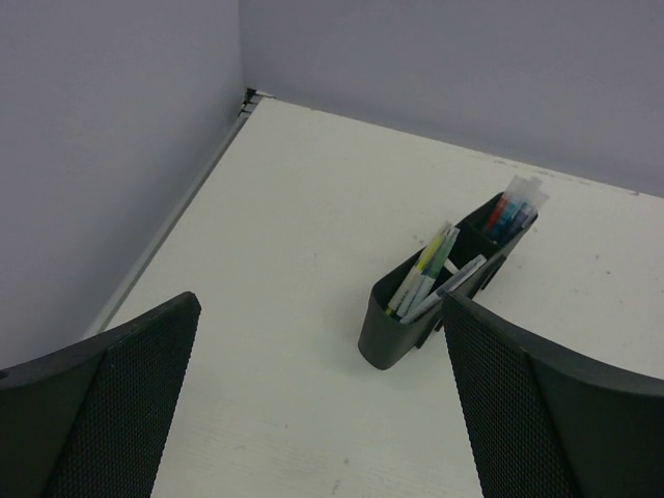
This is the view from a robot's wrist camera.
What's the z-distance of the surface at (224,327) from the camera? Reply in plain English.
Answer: Seen from the camera, the surface at (224,327) lies at a depth of 42.3 cm.
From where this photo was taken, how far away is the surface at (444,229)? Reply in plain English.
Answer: The distance between the lens and the surface at (444,229) is 37.2 cm.
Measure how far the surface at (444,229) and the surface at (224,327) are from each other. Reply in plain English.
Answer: A straight line from the surface at (444,229) to the surface at (224,327) would be 24.4 cm long.
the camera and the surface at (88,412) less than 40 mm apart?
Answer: no
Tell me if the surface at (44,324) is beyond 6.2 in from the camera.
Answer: yes
